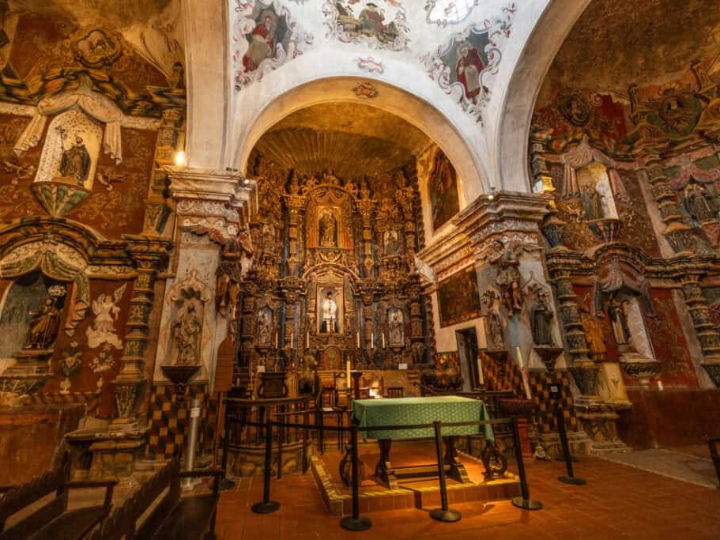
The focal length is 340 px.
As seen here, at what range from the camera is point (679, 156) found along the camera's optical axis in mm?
9148

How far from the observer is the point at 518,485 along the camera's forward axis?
4165 millimetres

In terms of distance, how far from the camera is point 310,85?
774 cm

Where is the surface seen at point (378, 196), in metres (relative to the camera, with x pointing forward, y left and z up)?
(13.33, -0.69, 2.89)

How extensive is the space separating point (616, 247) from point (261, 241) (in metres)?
9.86

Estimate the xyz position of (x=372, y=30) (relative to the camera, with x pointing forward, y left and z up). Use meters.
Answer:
(8.25, -0.27, 5.83)

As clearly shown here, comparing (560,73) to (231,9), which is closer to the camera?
(231,9)

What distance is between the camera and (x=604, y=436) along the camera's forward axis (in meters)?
6.70

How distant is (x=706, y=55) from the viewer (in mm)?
8782

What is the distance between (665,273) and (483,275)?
4438mm

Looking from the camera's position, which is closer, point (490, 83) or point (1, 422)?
point (1, 422)

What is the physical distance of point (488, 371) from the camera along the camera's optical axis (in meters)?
7.45

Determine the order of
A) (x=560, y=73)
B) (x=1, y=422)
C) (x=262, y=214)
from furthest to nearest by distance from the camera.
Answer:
(x=262, y=214), (x=560, y=73), (x=1, y=422)

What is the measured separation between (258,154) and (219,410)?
9507mm

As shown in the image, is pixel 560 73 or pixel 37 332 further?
pixel 560 73

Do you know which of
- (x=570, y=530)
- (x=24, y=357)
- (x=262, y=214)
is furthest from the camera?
(x=262, y=214)

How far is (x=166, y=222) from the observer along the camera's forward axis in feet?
20.2

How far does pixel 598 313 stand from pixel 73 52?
12310 millimetres

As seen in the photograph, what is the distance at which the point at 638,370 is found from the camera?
7.31m

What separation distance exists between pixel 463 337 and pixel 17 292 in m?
9.35

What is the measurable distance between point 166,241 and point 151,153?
7.19 feet

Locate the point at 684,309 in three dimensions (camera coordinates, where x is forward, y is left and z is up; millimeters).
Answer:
(8278, -7501, -915)

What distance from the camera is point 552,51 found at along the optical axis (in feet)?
24.9
